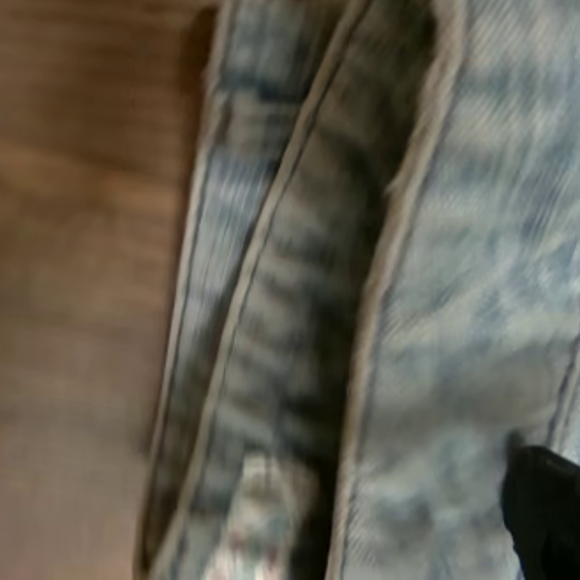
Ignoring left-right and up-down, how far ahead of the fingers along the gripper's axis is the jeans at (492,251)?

About 6.2 cm along the axis.

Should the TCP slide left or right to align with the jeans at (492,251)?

Right!

